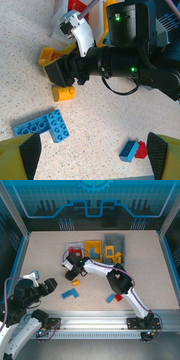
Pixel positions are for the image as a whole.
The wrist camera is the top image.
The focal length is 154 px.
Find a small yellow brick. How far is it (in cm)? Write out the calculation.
Pixel: (63, 93)
Endpoints: (52, 94), (75, 93)
Size in the image = √((75 − 52)² + (94 − 93)²) = 23 px
Physical size ≈ 5.1 cm
Distance = focal length × physical size / size in the image = 154 × 5.1 / 23 = 34.1 cm
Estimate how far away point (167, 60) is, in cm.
21.0
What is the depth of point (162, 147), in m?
0.07
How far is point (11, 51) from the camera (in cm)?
31.6
